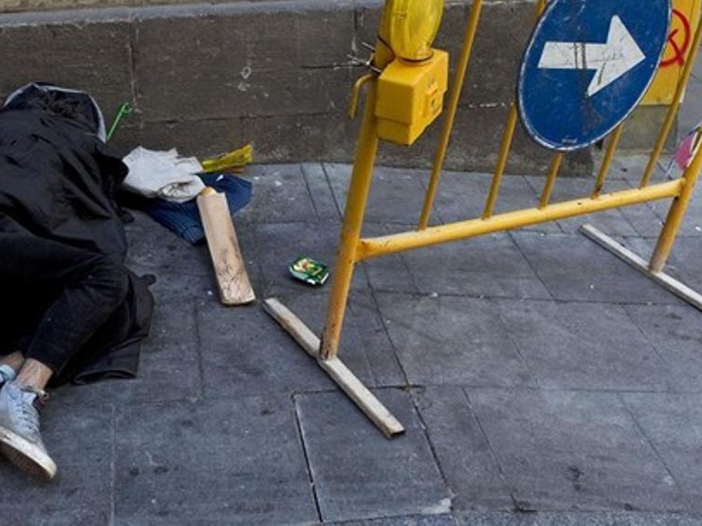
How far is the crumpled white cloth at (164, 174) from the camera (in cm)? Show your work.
Opposite edges: (123, 179), (205, 186)
True size ≈ 39.9 cm
Apparent size = sqrt((205 - 123)^2 + (186 - 179)^2) = 82 px
Focal length ≈ 880 px
Depth = focal length * true size / apparent size = 880 * 39.9 / 82 = 428.2 cm
